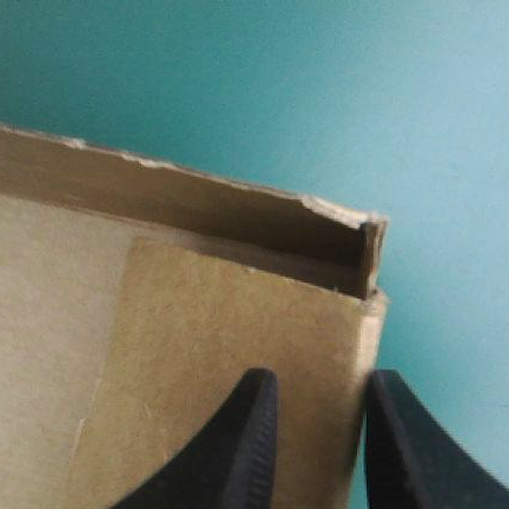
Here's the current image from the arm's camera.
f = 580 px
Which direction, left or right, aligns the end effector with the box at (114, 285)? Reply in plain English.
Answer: In this image, the box at (114, 285) sits on the gripper's left.
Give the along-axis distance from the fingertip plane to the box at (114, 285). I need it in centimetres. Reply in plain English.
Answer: Projected onto the approach axis, the distance from the fingertips to the box at (114, 285) comes to 10.0 centimetres.
